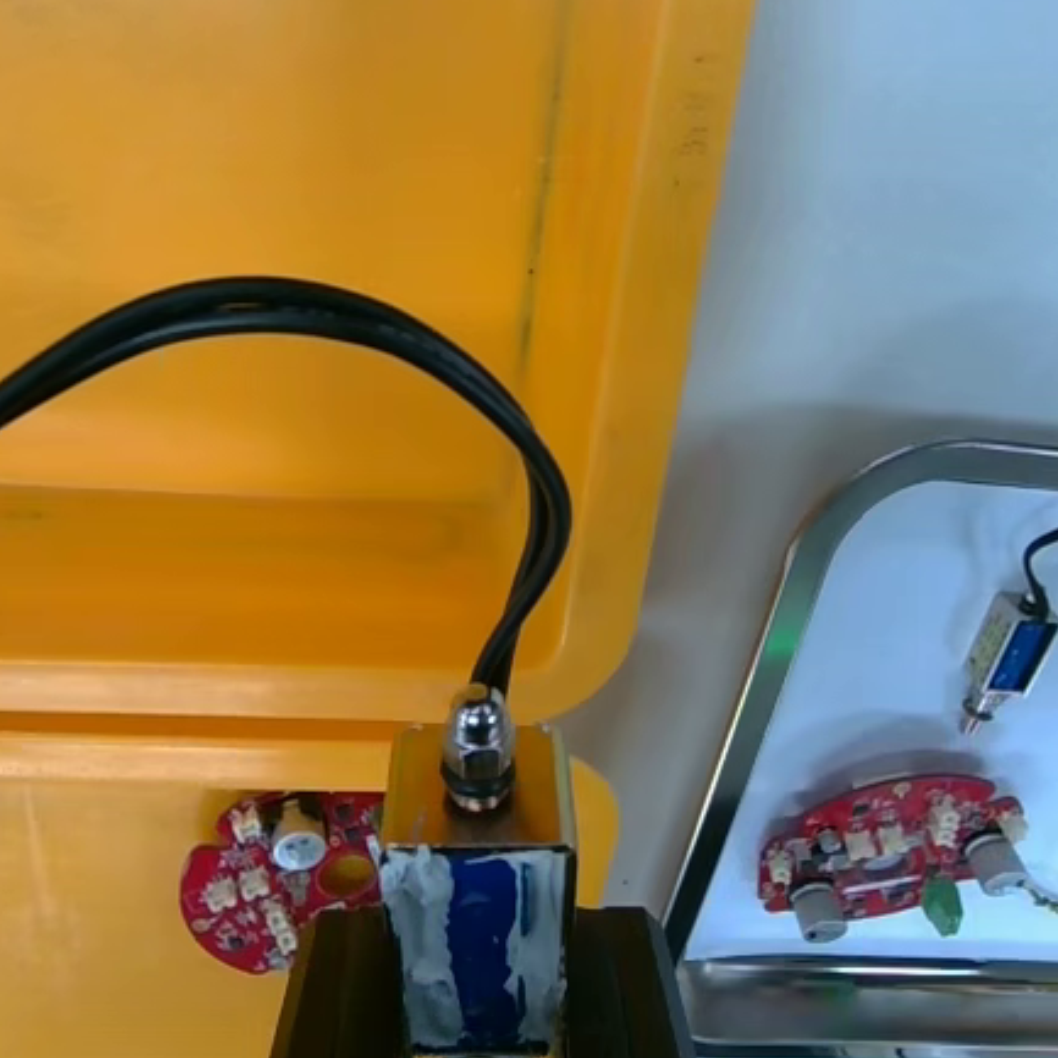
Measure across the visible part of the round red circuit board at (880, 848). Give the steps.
Actual size ≈ 9.2 cm
Edge pixels: (759, 885), (1019, 807)
Size in pixels = √((1019 − 759)² + (885 − 807)²) = 271 px
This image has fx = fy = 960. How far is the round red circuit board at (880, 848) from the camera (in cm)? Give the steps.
Distance from the camera = focal length × actual size / size in pixels = 960 × 9.2 / 271 = 32.6 cm
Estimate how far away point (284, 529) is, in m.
0.252
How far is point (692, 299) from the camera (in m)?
0.173
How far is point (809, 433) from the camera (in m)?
0.266
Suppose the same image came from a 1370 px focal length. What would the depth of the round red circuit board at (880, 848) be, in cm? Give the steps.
Distance from the camera = focal length × actual size / size in pixels = 1370 × 9.2 / 271 = 46.5 cm
